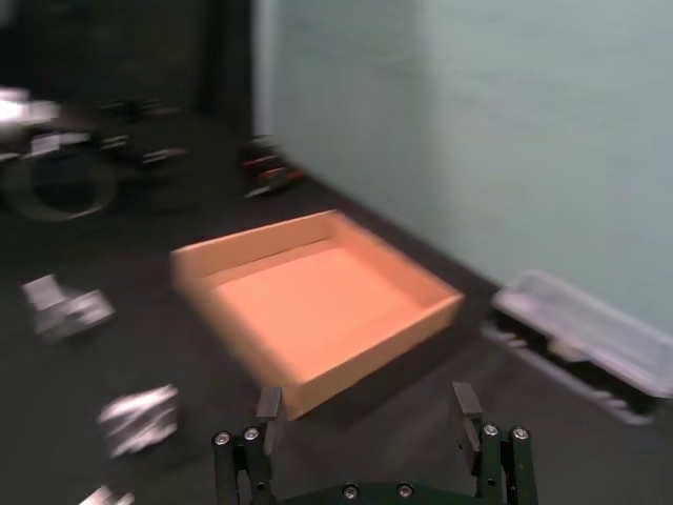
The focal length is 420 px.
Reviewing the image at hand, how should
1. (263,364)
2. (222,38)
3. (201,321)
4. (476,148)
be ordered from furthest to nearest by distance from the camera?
(222,38) > (476,148) > (201,321) > (263,364)

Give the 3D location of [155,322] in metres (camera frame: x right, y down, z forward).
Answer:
(-0.162, 0.062, 0.370)

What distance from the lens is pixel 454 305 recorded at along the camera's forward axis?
1.395ft

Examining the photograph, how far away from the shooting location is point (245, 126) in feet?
3.868

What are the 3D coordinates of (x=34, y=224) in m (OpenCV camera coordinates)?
(-0.339, -0.033, 0.461)

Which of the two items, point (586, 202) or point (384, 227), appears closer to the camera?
point (384, 227)

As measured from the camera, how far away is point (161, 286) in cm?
41.2

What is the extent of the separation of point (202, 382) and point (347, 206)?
0.379m

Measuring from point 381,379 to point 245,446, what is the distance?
0.817 feet

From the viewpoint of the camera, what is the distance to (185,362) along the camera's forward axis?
339 mm

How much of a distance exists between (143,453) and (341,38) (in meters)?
0.939

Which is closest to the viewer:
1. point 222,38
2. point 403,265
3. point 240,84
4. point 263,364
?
point 263,364

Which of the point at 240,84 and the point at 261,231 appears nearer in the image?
the point at 261,231

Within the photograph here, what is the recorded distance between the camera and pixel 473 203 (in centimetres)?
81.1

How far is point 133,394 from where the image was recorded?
1.001 feet

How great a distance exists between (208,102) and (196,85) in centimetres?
5.5

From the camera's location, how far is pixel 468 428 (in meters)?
0.140

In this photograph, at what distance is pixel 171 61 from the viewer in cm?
95.0

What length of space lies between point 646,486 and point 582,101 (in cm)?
53.7

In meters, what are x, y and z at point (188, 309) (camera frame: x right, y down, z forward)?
(-0.139, 0.053, 0.390)

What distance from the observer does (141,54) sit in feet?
2.950

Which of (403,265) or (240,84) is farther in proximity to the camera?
(240,84)

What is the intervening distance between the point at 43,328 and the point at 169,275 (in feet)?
0.394
